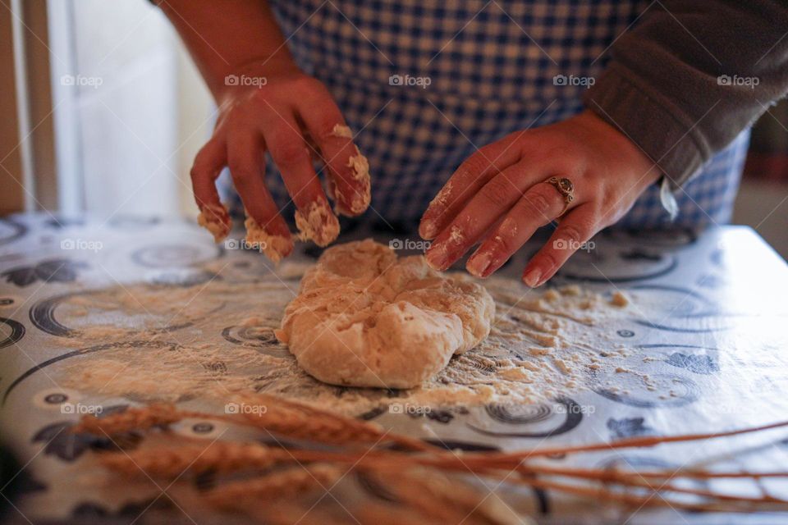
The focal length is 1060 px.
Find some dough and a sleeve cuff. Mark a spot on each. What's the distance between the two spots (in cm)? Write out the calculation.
Dough: at (381, 317), depth ≈ 72.0 cm
Sleeve cuff: at (650, 126), depth ≈ 79.6 cm
Offset in the image plane ≈ 24.5 cm
Depth offset = 79.6 − 72.0 = 7.6 cm
Straight-line distance = √(offset in the image plane² + depth offset²) = √(24.5² + 7.6²) = 25.7 cm
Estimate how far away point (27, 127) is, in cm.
98.1
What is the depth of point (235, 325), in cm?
77.7
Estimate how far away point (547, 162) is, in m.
0.762
